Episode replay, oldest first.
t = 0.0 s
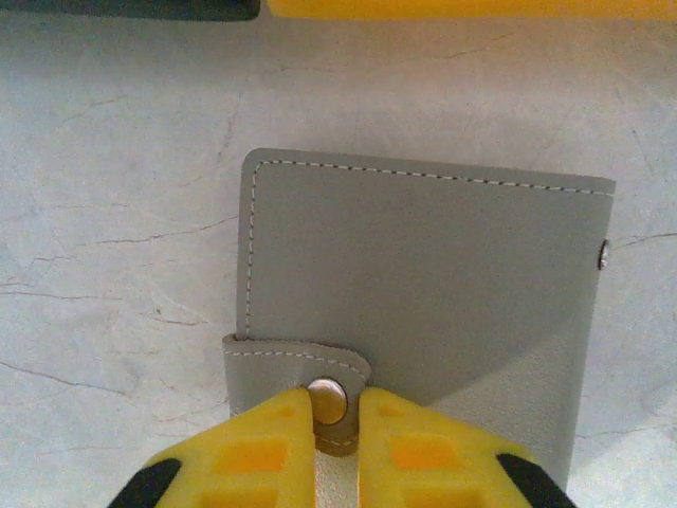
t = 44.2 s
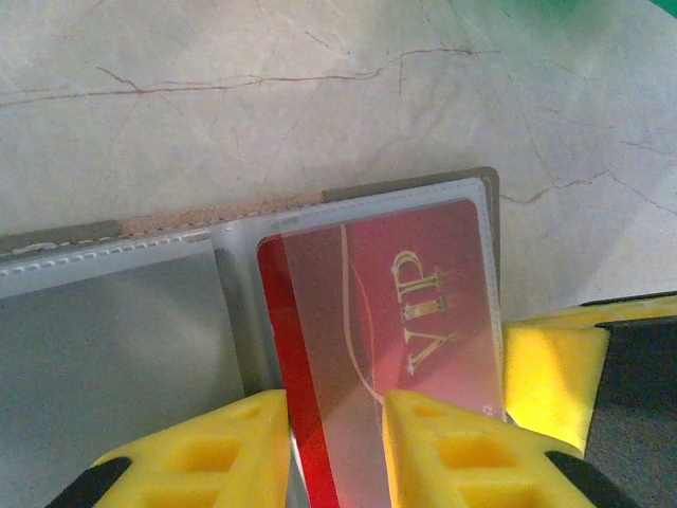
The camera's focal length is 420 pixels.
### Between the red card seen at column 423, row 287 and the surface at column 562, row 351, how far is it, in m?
0.035 meters or so.

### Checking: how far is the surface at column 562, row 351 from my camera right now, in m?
Around 0.096 meters.

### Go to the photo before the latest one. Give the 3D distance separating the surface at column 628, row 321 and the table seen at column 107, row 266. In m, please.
Around 0.136 meters.

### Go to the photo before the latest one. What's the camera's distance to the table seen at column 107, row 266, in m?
I'd estimate 0.108 meters.

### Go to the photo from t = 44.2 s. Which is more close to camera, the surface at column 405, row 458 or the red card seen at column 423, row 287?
The surface at column 405, row 458 is nearer the lens.

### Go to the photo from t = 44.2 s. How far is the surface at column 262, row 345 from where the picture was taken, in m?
Roughly 0.090 meters from the viewpoint.

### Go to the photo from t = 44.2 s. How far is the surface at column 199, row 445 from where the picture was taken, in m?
Roughly 0.070 meters from the viewpoint.

